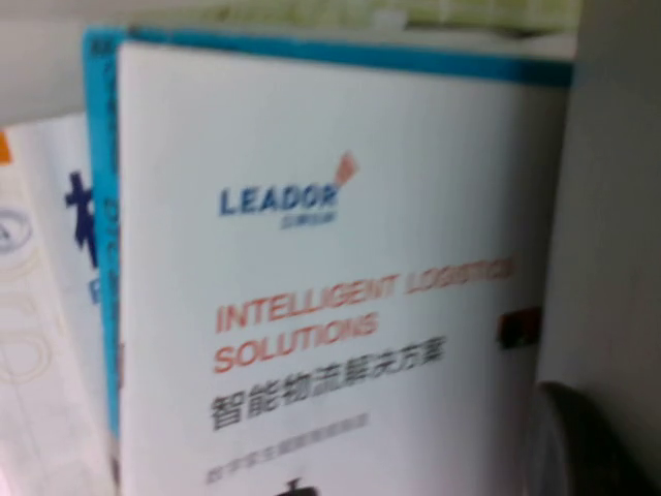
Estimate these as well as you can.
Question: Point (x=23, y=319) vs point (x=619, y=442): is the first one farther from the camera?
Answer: Yes

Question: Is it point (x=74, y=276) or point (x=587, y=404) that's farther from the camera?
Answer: point (x=74, y=276)

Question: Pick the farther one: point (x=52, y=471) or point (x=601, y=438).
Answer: point (x=52, y=471)

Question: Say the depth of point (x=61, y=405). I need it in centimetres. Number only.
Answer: 16.5

